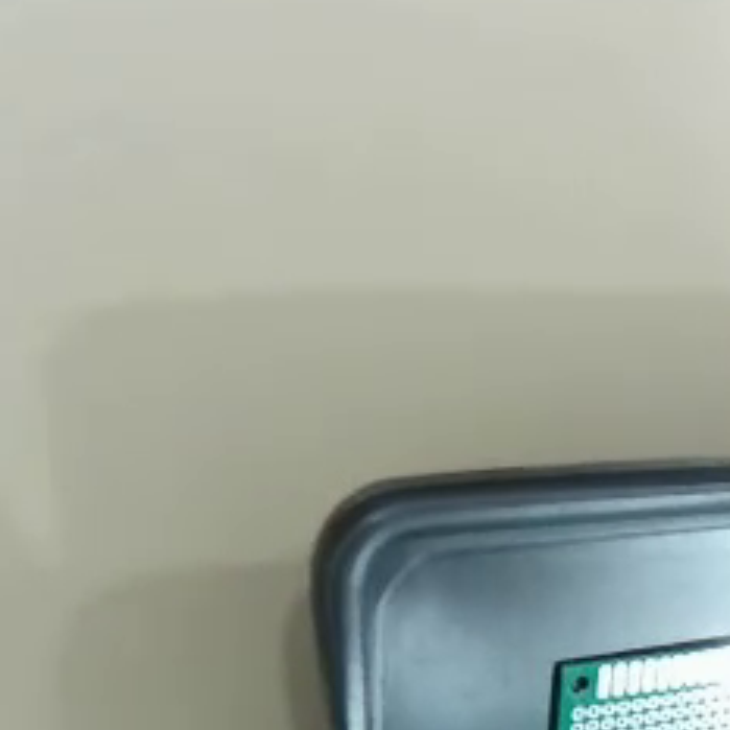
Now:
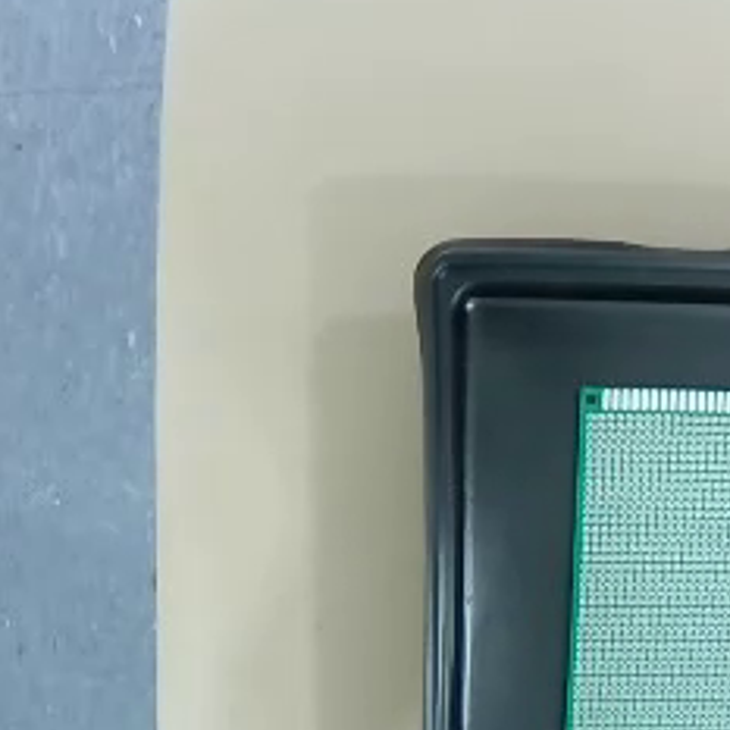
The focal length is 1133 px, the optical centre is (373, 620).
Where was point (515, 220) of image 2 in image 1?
[453, 378]
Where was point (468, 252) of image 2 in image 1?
[430, 518]
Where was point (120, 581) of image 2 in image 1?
out of view
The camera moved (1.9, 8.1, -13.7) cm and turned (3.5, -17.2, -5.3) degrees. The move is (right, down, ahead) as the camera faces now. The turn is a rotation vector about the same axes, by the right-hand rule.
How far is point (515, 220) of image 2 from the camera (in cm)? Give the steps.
Same point in image 1: (453, 378)
Lens distortion: too large to triangulate
Estimated depth ≈ 27.3 cm
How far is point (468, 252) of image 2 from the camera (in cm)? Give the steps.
Same point in image 1: (430, 518)
Lens distortion: too large to triangulate
Estimated depth ≈ 24.7 cm
